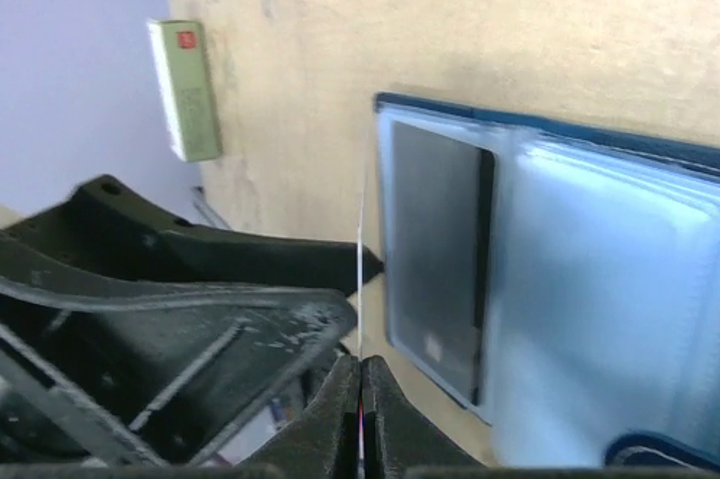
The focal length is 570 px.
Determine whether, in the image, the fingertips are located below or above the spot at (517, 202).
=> Below.
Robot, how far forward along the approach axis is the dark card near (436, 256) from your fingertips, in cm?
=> 5 cm.
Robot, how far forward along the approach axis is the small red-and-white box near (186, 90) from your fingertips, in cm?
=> 35 cm.
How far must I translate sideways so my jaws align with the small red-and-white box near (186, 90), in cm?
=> Left 15 cm.
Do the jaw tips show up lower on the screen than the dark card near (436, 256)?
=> Yes.
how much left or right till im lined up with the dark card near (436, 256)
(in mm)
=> Right 24 mm.
